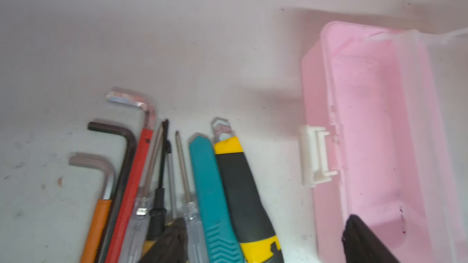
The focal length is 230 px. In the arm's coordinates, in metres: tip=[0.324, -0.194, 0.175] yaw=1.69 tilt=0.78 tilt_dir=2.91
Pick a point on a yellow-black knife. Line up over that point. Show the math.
Yellow-black knife: pixel (243, 201)
Spot straight below the gripper: (214, 192)
Error right in the picture: about 0.030 m
Error up in the picture: about -0.009 m
Picture right, in the arm's axes = (cos(yaw), sin(yaw)) = (cos(1.69), sin(1.69)) = (-0.119, 0.993)
Picture up, in the arm's axes = (-sin(yaw), cos(yaw)) = (-0.993, -0.119)
Move = error right * picture right + error up * picture up = 0.030 * (-0.119, 0.993) + (-0.009) * (-0.993, -0.119) = (0.005, 0.031) m
New position = tip + move = (0.324, -0.194) + (0.005, 0.031) = (0.329, -0.163) m
Distance to move = sqrt(0.005^2 + 0.031^2) = 0.031 m
Lined up to begin with (within 0.02 m)? 0.031 >= 0.02, so no
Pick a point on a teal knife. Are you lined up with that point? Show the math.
Teal knife: pixel (216, 219)
Spot straight below the gripper: (214, 192)
Error right in the picture: about 0.003 m
Error up in the picture: about -0.025 m
Picture right, in the arm's axes = (cos(yaw), sin(yaw)) = (cos(1.69), sin(1.69)) = (-0.119, 0.993)
Picture up, in the arm's axes = (-sin(yaw), cos(yaw)) = (-0.993, -0.119)
Move = error right * picture right + error up * picture up = 0.003 * (-0.119, 0.993) + (-0.025) * (-0.993, -0.119) = (0.024, 0.006) m
New position = tip + move = (0.324, -0.194) + (0.024, 0.006) = (0.348, -0.188) m
Distance to move = sqrt(0.024^2 + 0.006^2) = 0.025 m
Lined up (within 0.02 m)? 0.025 >= 0.02, so no
